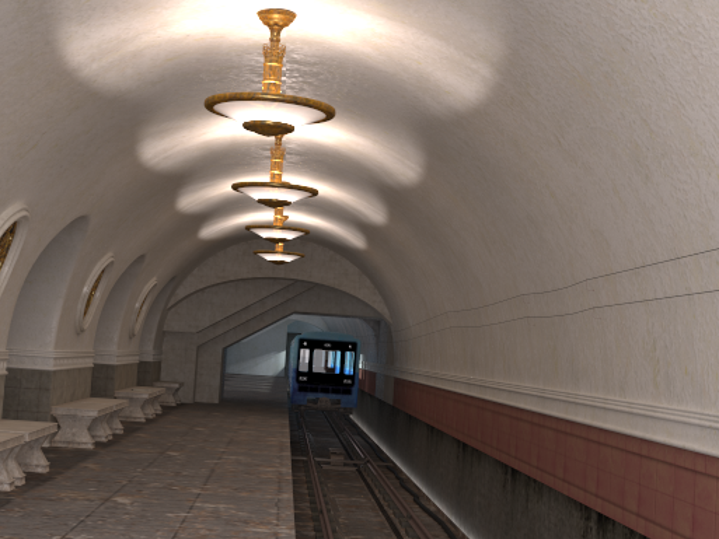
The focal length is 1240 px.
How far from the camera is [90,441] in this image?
15.9m

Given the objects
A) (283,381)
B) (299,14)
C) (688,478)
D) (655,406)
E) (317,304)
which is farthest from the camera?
(283,381)

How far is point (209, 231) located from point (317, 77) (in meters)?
12.6

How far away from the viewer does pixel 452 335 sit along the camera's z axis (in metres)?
19.2

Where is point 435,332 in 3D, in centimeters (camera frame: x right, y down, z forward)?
(128, 107, 2122)

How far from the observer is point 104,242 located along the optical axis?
16645 millimetres

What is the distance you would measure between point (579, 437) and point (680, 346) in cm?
294

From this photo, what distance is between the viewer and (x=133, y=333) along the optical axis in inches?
917

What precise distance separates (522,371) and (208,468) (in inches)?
150

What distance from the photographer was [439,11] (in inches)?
334

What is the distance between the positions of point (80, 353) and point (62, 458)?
363 cm

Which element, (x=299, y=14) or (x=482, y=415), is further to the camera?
(x=482, y=415)

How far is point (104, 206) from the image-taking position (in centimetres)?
1495

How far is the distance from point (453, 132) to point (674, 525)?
4498mm

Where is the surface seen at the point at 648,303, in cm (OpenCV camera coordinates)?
(202, 24, 879)

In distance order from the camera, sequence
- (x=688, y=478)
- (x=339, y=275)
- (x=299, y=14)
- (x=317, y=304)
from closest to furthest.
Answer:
1. (x=688, y=478)
2. (x=299, y=14)
3. (x=339, y=275)
4. (x=317, y=304)

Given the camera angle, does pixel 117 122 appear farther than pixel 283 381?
No

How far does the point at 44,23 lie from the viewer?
8.26 m

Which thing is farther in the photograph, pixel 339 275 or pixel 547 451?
pixel 339 275

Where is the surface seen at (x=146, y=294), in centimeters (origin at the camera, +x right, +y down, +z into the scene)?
(-398, 47, 2308)

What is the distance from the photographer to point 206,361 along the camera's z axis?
30822mm

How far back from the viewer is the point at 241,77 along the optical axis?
38.5 ft

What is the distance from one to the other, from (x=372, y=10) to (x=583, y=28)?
228 centimetres
